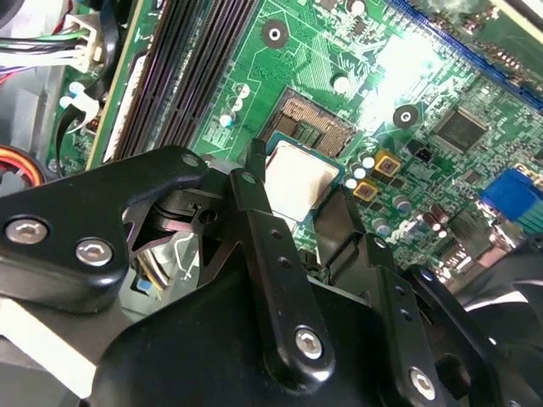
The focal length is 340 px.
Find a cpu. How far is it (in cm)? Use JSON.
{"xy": [299, 180], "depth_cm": 15.1}
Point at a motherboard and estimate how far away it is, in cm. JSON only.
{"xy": [339, 51], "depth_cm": 15.2}
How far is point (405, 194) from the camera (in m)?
0.19
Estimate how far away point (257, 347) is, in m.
0.07
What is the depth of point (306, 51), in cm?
15.2
